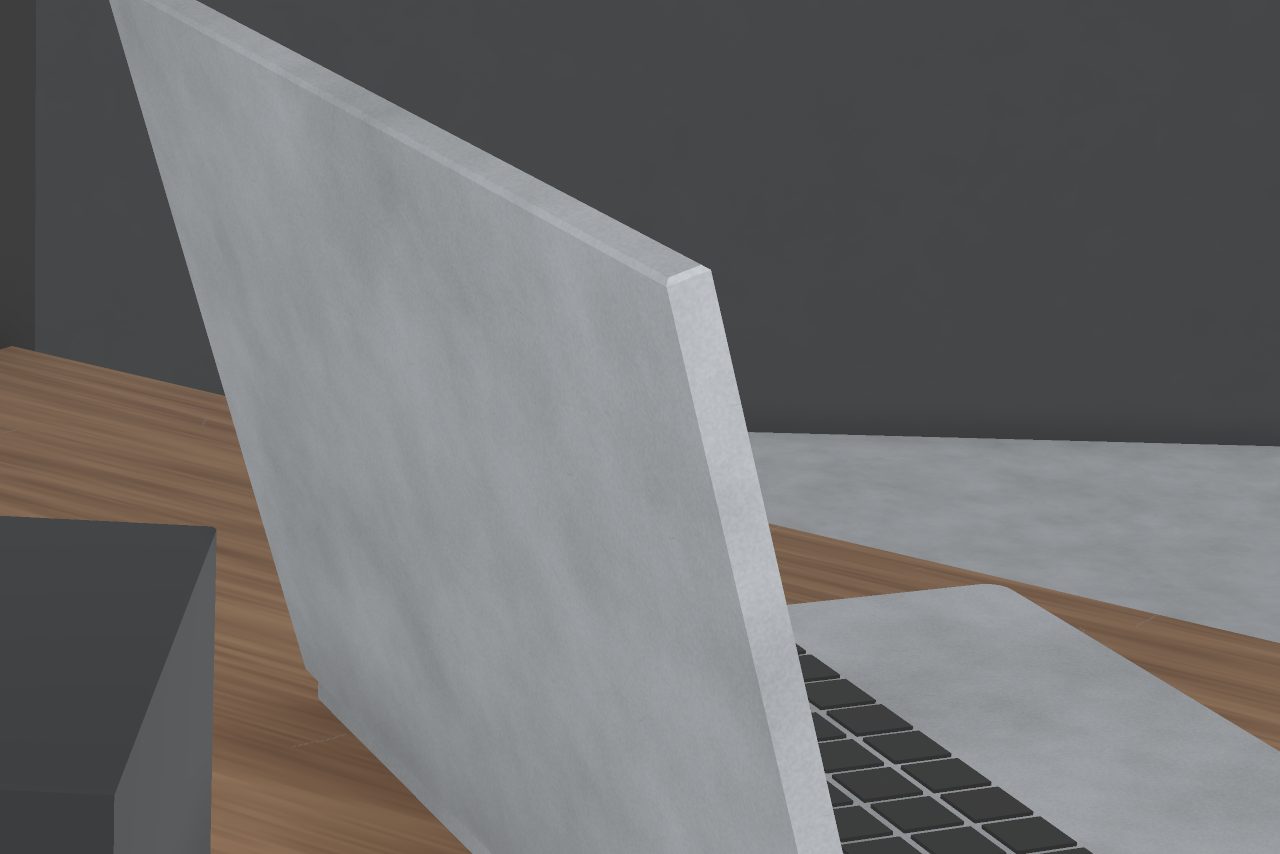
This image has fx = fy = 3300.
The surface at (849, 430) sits 350 cm from the camera.
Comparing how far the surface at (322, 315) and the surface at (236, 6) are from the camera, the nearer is the surface at (322, 315).
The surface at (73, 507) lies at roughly 100 cm from the camera.
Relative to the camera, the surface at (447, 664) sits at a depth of 73 cm.
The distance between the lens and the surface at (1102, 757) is 82 cm.
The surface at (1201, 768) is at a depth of 81 cm.
